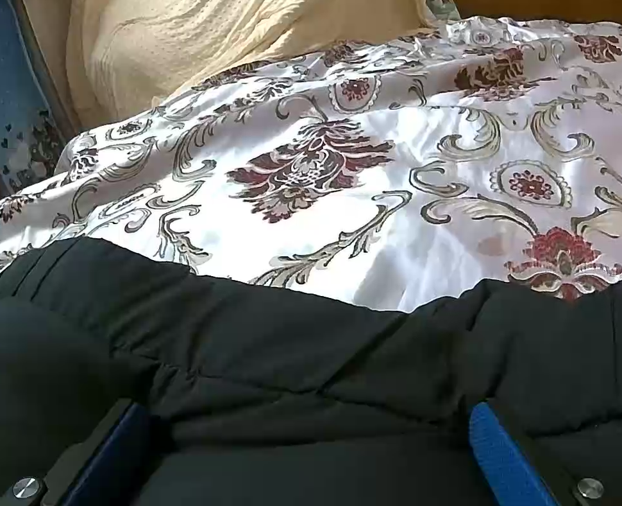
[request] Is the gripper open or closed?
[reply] The gripper is open.
[request] Which lies at a shorter distance from the camera: the spot at (326, 69) or the black padded garment at (322, 502)?
[reply] The black padded garment at (322, 502).
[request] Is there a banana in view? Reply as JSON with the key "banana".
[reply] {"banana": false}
[request] So which is further, the spot at (169, 92) or the spot at (297, 460)?
[reply] The spot at (169, 92).
[request] Which one is more distant from the lens: the spot at (477, 161) or the spot at (524, 338)?
[reply] The spot at (477, 161).
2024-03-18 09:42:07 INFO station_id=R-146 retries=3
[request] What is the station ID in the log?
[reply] R-146
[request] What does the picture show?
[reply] A dark padded item, possibly a garment, lies on white fabric with an ornate red and beige pattern, with a pale yellow fabric item behind and two gripper fingers in front.
[request] Now determine: the spot at (170, 188) or the spot at (453, 359), which is farther from the camera?
[reply] The spot at (170, 188).
